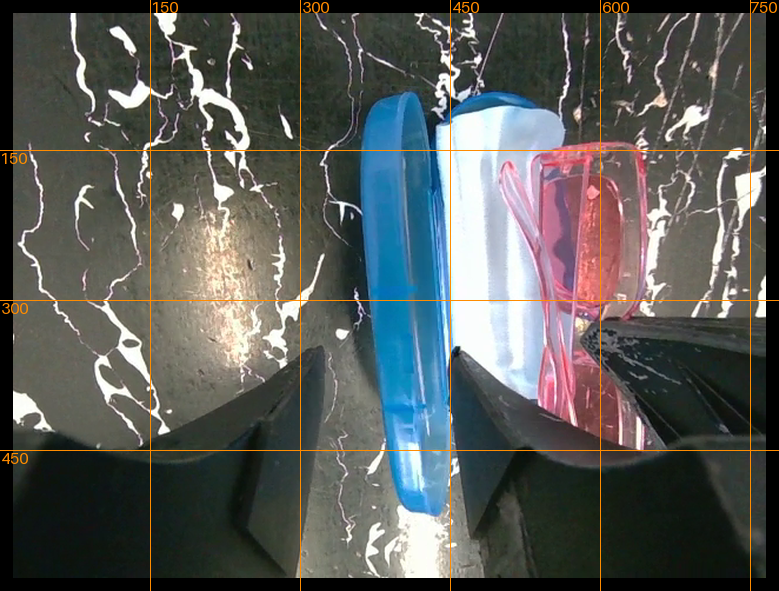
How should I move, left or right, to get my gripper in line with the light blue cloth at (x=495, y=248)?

right

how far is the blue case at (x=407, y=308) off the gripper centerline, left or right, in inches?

0.3 to the right

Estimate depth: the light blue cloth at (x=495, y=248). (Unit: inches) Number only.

7.3

